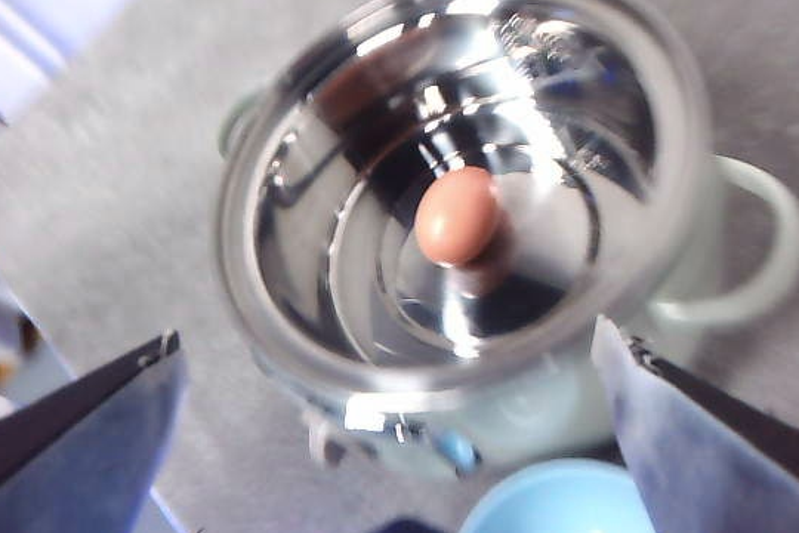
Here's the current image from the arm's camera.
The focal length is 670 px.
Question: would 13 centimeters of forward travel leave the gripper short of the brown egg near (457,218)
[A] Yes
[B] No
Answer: [A]

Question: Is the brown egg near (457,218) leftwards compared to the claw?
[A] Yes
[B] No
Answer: [B]

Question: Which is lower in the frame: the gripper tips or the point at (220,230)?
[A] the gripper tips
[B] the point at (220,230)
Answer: [A]

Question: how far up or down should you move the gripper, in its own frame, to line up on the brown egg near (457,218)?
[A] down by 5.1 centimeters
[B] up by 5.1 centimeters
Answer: [A]

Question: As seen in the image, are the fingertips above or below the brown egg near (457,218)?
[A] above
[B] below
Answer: [B]

